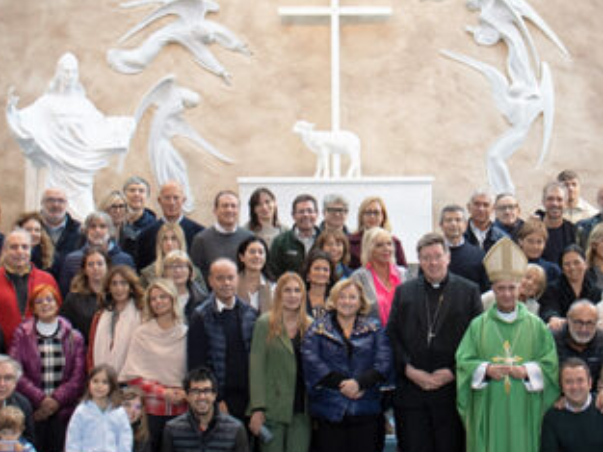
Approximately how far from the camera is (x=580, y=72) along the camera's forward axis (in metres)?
11.0

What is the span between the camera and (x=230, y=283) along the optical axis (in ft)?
16.8

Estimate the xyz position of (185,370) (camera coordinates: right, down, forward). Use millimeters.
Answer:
(-501, 628, 5240)

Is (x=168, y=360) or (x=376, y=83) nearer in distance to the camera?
(x=168, y=360)

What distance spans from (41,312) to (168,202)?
128 centimetres

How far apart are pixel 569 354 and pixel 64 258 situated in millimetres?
2488

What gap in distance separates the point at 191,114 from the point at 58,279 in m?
5.40

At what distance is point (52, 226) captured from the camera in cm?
630

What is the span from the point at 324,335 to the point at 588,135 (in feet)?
21.6

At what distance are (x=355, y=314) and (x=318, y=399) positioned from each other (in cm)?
39

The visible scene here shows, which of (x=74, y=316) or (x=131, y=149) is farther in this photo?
(x=131, y=149)

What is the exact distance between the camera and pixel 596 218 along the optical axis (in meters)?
6.48

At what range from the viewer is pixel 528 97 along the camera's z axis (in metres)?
11.0

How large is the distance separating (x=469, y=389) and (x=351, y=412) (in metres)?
0.51

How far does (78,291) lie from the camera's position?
5569 mm

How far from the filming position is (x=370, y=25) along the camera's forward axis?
11.2 meters

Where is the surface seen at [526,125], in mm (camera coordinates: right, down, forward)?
(2110, -936, 10961)

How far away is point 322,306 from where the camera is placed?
16.9 ft

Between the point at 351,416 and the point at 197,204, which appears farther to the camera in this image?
the point at 197,204

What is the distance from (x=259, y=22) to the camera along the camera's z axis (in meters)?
11.2

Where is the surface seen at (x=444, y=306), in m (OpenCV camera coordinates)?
(0.62, 0.35, 5.11)
